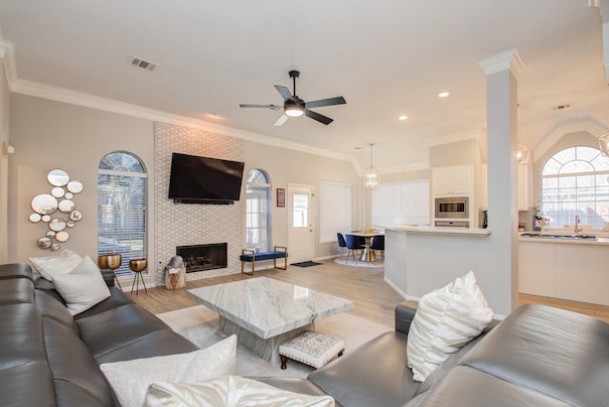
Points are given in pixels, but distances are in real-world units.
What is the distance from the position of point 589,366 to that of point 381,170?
334 inches

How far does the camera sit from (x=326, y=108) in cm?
508

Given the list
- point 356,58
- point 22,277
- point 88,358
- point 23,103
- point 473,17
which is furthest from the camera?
point 23,103

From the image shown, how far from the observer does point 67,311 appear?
86.3 inches

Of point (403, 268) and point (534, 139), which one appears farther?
point (534, 139)

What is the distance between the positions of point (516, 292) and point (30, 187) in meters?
6.27

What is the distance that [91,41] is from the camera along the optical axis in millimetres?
3059

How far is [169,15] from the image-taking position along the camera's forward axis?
8.76ft

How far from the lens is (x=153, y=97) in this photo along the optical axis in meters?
4.54

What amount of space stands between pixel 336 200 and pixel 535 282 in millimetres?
5080

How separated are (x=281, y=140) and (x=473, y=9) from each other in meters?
4.91

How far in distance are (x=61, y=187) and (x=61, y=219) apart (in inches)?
17.5

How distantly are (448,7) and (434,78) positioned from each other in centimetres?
142

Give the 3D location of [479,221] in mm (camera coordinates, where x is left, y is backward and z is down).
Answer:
(-3744, -6542, 377)

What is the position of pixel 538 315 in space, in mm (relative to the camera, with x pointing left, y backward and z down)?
(-913, -1197, 439)

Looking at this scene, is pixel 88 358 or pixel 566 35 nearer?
pixel 88 358

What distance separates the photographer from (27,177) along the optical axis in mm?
4060

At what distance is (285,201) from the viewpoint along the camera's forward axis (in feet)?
23.8

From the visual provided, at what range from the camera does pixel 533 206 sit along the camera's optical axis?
6534mm

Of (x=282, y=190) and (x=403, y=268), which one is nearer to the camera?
(x=403, y=268)

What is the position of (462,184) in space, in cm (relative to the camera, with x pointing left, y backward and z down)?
(-334, -647, -39)

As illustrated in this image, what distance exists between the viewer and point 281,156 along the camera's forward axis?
721cm

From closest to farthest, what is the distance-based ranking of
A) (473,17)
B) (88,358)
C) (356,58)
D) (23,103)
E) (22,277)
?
(88,358) < (22,277) < (473,17) < (356,58) < (23,103)
